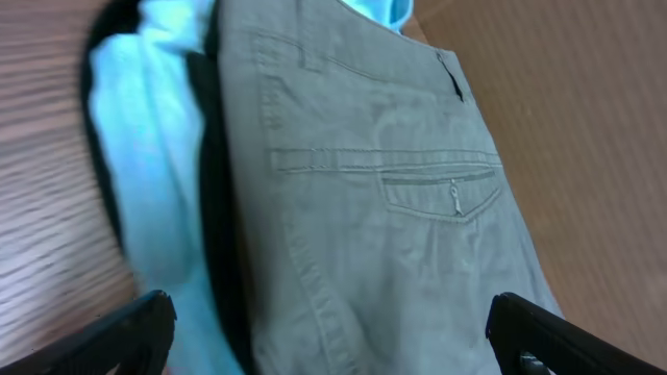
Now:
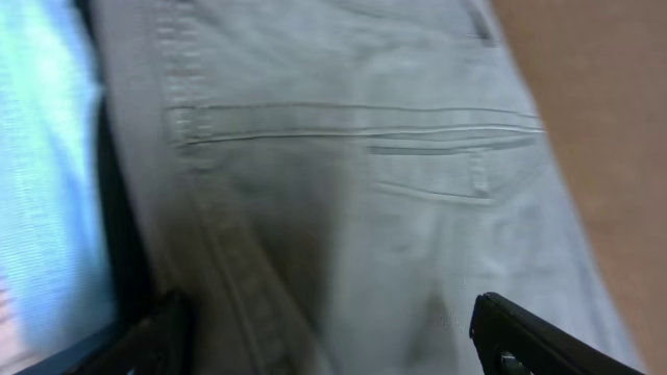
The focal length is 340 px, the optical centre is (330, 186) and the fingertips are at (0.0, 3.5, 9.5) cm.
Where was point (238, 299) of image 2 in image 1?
[304, 286]
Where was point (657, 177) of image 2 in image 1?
[584, 203]
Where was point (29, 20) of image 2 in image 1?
[162, 89]
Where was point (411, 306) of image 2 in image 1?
[415, 295]
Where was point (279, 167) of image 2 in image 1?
[327, 193]
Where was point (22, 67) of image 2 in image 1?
[153, 120]
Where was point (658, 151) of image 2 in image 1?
[584, 183]
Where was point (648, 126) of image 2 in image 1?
[577, 164]
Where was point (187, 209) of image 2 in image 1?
[274, 221]
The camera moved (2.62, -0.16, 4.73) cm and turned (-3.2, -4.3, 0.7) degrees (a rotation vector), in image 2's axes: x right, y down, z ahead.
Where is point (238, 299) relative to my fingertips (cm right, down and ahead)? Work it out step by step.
Same point in image 1: (304, 286)
Lens distortion: small
With the camera's turn undone = (304, 286) rotated by (3.2, 4.3, -0.7) degrees = (331, 266)
Shift in x = 331 - 238 = 93 px
Pixels from centre = 331 - 330 = 1 px
Depth = (focal length × move right - pixels from centre × move ahead) / shift = (340 × 2.62 - 1 × 4.73) / 93 = (890.8 - 4.73) / 93 = 886.07 / 93 = 9.5 cm
Right of the camera = (x - centre x) × depth / focal length = (238 - 330) × 9.5 / 340 = -2.6 cm
Down from the camera = (y - centre y) × depth / focal length = (299 - 186) × 9.5 / 340 = 3.2 cm
From the fingertips = (right, down, depth) - fingertips = (-2.6, 3.2, 9.5) - (0.0, 3.5, 9.5) = (-2.6, -0.3, 0.0) cm
Is that point where the fingertips would close? maybe
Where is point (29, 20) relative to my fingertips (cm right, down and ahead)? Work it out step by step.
Same point in image 1: (162, 89)
Lens distortion: small
With the camera's turn undone = (162, 89) rotated by (3.2, 4.3, -0.7) degrees = (189, 74)
Shift in x = 189 - 29 = 160 px
Pixels from centre = 189 - 330 = -141 px
Depth = (focal length × move right - pixels from centre × move ahead) / shift = (340 × 2.62 - (-141) × 4.73) / 160 = (890.8 - (-666.93)) / 160 = 1557.73 / 160 = 9.7 cm
Right of the camera = (x - centre x) × depth / focal length = (29 - 330) × 9.7 / 340 = -8.6 cm
Down from the camera = (y - centre y) × depth / focal length = (20 - 186) × 9.7 / 340 = -4.7 cm
From the fingertips = (right, down, depth) - fingertips = (-8.6, -4.7, 9.7) - (0.0, 3.5, 9.5) = (-8.6, -8.2, 0.2) cm
Is that point where the fingertips would close? no
